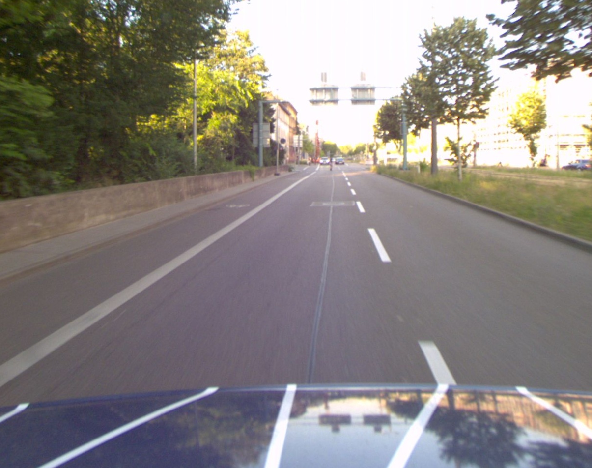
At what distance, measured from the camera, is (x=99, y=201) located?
33.0 feet

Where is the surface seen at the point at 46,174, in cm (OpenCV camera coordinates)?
(-558, -137, 988)

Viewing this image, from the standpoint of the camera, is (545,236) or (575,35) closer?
(545,236)

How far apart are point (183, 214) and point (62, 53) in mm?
5698

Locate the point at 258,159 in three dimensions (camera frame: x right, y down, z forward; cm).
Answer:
(-301, -611, 3522)

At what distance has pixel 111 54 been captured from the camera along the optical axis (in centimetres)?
1340

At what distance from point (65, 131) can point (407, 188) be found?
1533 cm

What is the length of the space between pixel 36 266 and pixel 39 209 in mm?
1473

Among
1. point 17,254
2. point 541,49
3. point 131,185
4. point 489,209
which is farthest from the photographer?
point 131,185

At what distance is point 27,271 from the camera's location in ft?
22.2

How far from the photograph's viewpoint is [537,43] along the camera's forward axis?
29.2 feet

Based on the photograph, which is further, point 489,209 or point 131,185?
point 131,185

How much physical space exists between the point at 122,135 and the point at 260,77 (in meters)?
19.0

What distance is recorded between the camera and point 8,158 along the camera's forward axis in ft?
26.3

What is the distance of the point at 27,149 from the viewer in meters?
8.80

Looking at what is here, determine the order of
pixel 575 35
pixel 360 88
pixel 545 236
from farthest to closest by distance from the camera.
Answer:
pixel 360 88 → pixel 575 35 → pixel 545 236

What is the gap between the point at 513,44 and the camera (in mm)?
8831

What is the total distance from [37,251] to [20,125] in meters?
2.90

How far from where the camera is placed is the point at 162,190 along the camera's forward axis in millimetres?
13522

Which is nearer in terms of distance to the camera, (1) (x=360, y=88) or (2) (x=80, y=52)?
(2) (x=80, y=52)

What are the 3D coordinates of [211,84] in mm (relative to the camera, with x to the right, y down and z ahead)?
(-4983, -8781, 25084)

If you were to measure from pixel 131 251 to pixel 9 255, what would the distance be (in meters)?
1.98

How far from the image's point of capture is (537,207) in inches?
450
